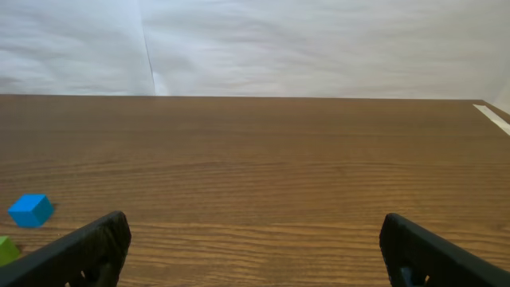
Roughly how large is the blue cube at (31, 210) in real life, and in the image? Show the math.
True span ~ 4.3 cm
Edge pixels: (20, 197), (43, 224)
Span in the image = sqrt((43 - 20)**2 + (224 - 197)**2) = 35 px
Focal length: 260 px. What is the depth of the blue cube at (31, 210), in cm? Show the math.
Distance from the camera = focal length * true span / span in the image = 260 * 4.3 / 35 = 31.9 cm
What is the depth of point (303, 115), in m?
0.556
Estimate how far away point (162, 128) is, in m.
0.506
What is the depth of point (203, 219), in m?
0.320
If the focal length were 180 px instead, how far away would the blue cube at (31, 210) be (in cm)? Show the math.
Distance from the camera = focal length * true span / span in the image = 180 * 4.3 / 35 = 22.1 cm
